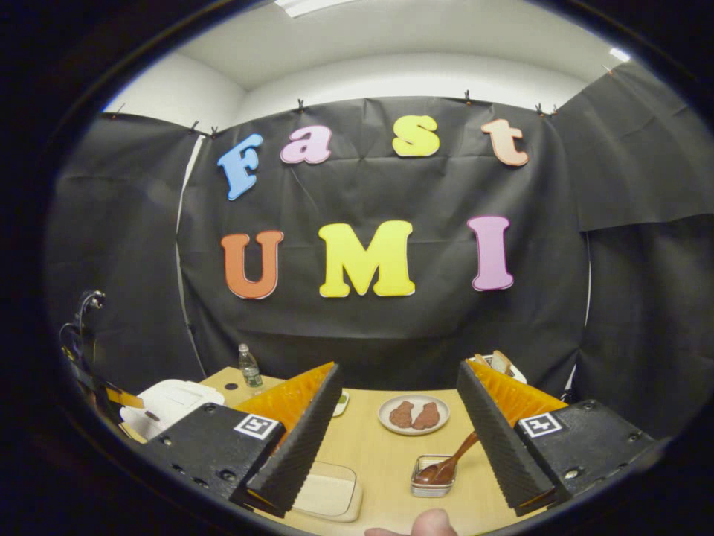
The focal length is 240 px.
the point at (471, 286) depth (from camera) (cm):
79.2
the point at (305, 191) depth (from camera) (cm):
92.7
the point at (241, 217) depth (from camera) (cm):
95.9
the point at (317, 234) depth (from camera) (cm):
91.4
the point at (561, 372) depth (from camera) (cm):
64.2
